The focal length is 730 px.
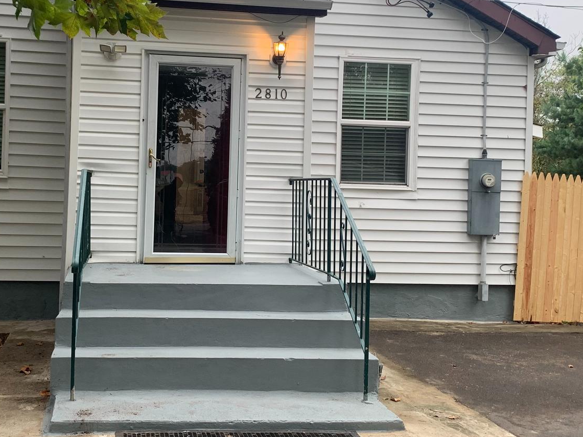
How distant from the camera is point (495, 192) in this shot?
8387mm

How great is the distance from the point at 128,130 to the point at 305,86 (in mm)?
1664

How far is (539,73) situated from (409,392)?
28758 mm

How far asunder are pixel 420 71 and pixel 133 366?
5.02 metres

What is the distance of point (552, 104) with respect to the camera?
21818 mm

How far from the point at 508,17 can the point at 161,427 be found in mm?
6067

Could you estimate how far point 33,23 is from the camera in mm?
3577

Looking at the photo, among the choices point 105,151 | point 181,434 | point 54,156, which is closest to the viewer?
point 181,434

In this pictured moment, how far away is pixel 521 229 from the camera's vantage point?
28.2ft

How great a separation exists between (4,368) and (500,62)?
6178mm

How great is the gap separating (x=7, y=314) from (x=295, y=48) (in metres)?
4.10

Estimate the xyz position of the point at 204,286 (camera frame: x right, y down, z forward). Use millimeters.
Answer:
(-650, 506, 5395)

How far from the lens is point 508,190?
854 cm

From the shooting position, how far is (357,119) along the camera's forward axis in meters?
8.17

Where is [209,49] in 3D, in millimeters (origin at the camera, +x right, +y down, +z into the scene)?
(-735, -1526, 6426)

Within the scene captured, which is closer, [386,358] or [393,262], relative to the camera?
[386,358]

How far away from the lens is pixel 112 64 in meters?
6.22

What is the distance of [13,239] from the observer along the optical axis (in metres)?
7.42

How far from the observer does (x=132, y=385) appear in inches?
188

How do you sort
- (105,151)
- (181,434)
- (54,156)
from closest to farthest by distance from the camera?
(181,434), (105,151), (54,156)

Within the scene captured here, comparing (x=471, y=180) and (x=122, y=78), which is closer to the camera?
(x=122, y=78)

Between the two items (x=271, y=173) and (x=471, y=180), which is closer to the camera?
(x=271, y=173)

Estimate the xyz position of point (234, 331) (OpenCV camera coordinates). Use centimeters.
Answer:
(-41, 79, 516)
